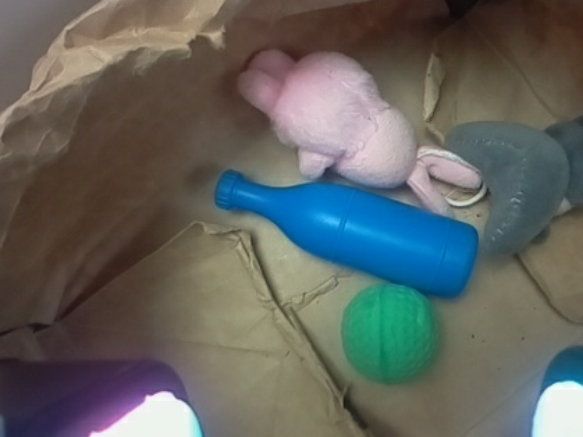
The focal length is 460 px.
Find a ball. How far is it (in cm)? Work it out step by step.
Location: (391, 331)
Edge pixels: (390, 284), (390, 384)
Span in the image = 384 - 284 = 100 px
Actual span ~ 3.8 cm
Distance from the camera = focal length * actual span / span in the image = 460 * 3.8 / 100 = 17.5 cm
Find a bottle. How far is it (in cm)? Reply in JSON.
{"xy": [354, 231], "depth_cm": 18.3}
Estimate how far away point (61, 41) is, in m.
0.111
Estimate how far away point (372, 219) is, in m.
0.183
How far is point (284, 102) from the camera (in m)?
0.172
